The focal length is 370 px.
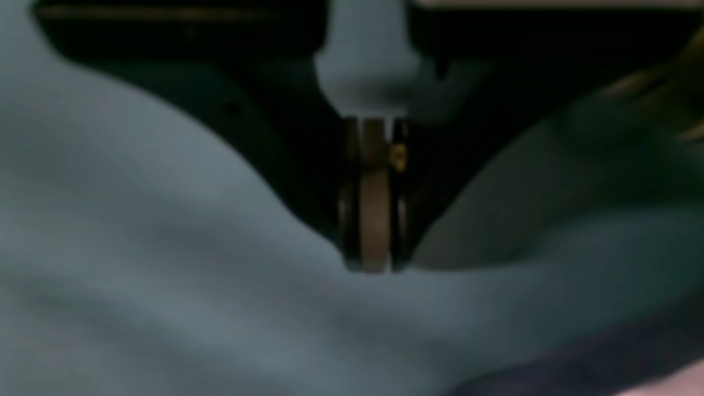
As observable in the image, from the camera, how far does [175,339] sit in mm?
124

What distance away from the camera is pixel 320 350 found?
0.127m

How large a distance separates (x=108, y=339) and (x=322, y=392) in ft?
0.233

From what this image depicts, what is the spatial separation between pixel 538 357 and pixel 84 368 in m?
0.153

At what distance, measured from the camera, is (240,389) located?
4.86 inches

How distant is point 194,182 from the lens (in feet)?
0.435

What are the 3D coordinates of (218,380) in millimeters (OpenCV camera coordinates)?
(-44, 60, 123)

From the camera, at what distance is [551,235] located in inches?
5.49

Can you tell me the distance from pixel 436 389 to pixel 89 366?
0.114 m

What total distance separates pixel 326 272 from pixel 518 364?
0.077 m

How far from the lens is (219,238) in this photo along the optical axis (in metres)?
0.130

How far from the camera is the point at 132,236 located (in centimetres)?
12.9

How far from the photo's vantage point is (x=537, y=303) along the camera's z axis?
0.443 ft

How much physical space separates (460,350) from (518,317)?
25 mm

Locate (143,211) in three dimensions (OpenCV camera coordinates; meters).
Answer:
(-0.070, 0.005, 0.130)

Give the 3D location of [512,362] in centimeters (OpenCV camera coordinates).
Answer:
(5.8, 5.9, 13.1)

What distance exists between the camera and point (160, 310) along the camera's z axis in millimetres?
126
